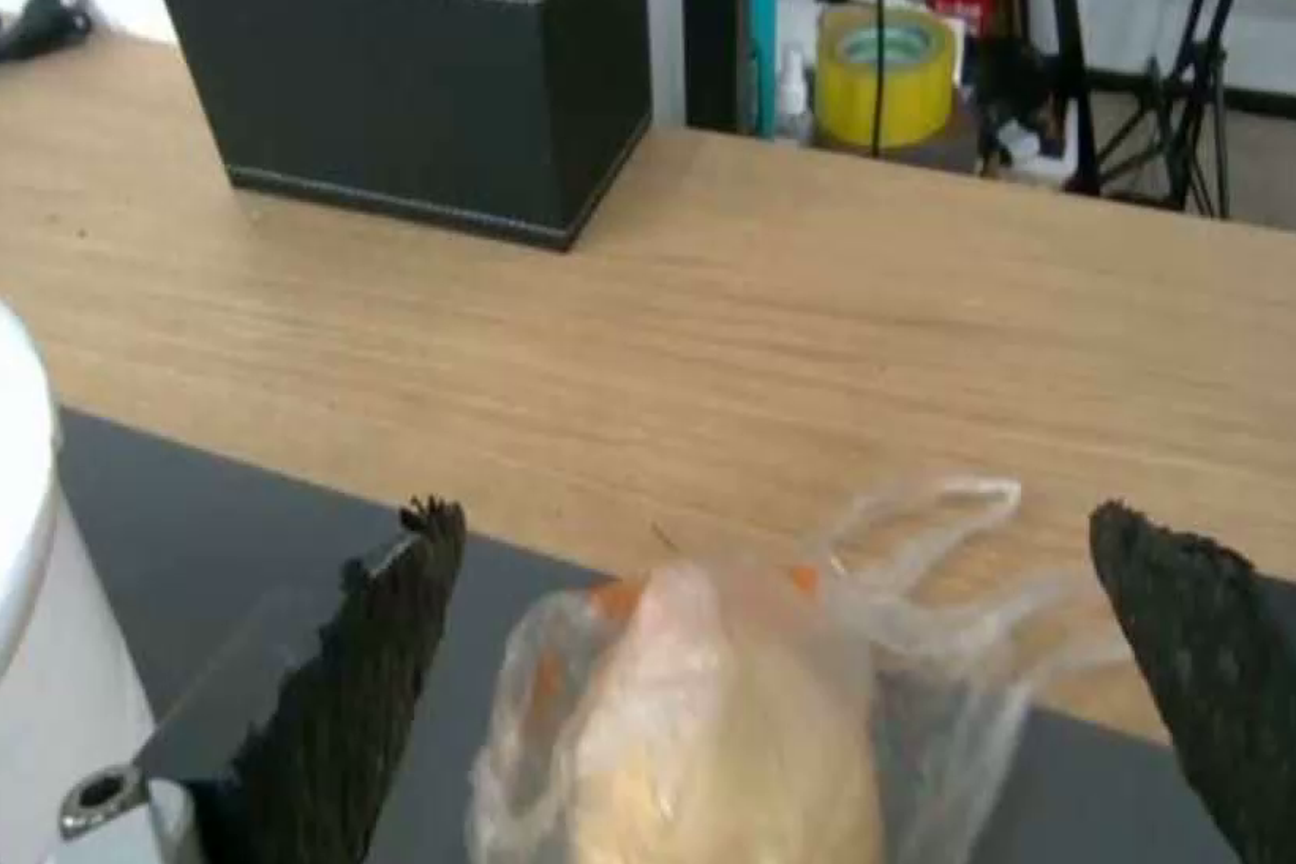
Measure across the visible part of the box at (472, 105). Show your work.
Real size ≈ 22.8 cm
Endpoints: (203, 105), (648, 105)
Size in the image = 648 − 203 = 445 px
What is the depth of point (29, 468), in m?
0.15
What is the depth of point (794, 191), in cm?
40.3
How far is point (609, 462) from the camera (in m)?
0.29
